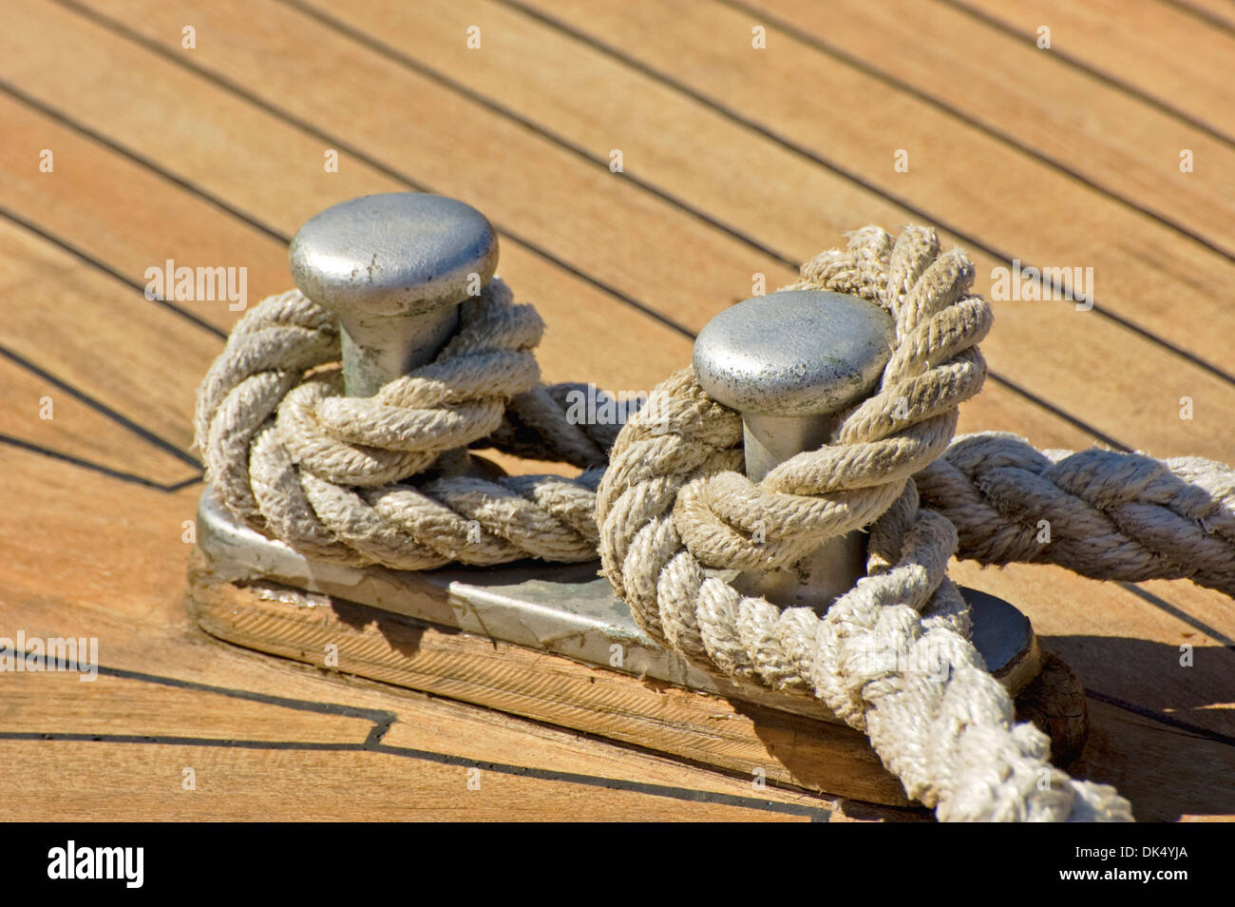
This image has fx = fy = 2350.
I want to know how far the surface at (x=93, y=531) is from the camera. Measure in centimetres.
about 91.7 centimetres
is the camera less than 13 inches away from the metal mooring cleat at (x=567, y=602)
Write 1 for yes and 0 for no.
0
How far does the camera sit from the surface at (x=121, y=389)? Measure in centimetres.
about 99.5 centimetres
